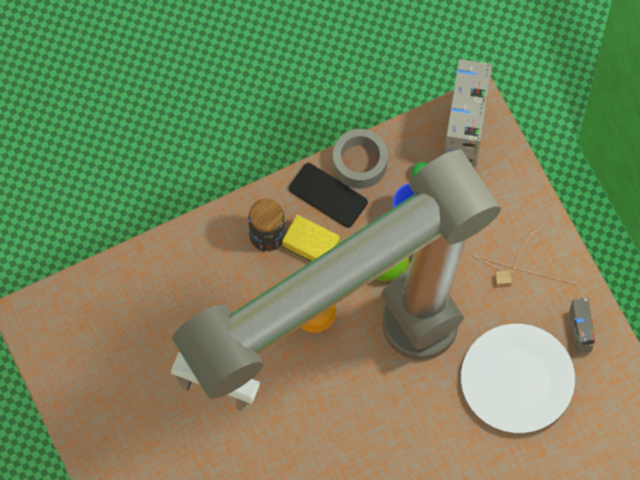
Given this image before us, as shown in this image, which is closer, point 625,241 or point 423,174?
point 423,174

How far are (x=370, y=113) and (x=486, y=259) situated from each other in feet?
3.09

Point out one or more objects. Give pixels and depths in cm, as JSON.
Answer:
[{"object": "box", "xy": [468, 109], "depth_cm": 536.3}]

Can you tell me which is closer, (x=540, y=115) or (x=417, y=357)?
(x=417, y=357)

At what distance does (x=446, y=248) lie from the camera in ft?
16.24

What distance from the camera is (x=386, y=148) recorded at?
18.053 ft

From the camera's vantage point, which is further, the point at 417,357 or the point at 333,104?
the point at 333,104

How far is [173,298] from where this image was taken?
17.882 ft

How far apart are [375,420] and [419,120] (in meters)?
0.61

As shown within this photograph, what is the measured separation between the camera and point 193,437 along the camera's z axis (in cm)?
535.8

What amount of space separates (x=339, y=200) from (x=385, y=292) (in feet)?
0.90

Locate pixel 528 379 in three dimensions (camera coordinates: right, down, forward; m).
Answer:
(0.393, 0.263, 5.394)

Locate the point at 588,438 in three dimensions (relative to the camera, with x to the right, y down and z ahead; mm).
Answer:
(503, 372, 5359)

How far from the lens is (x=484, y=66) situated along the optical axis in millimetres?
5393

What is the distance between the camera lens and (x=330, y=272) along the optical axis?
4.80 metres

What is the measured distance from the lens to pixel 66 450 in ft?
17.55

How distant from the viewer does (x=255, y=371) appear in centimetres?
483.4

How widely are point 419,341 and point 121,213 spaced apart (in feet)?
3.85
